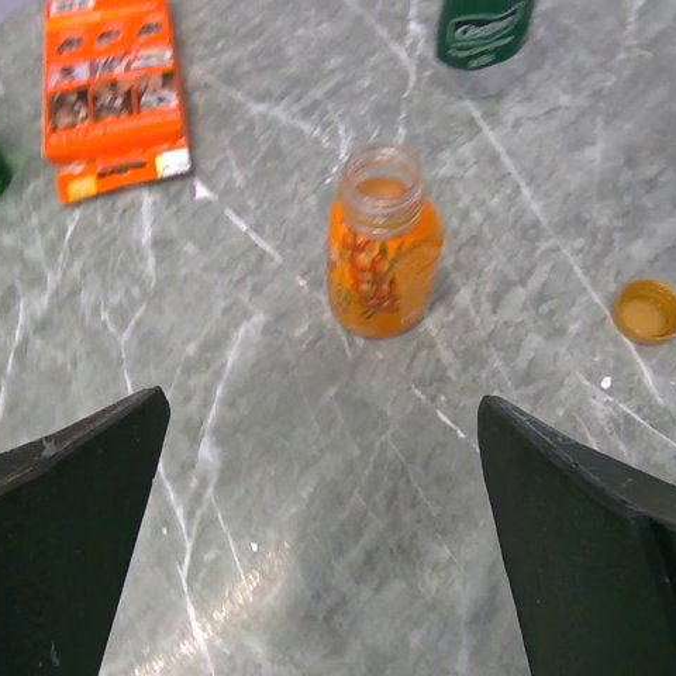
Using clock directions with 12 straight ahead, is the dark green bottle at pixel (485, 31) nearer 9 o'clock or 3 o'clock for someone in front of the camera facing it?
9 o'clock
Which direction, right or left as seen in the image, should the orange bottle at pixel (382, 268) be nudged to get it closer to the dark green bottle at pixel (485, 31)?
right
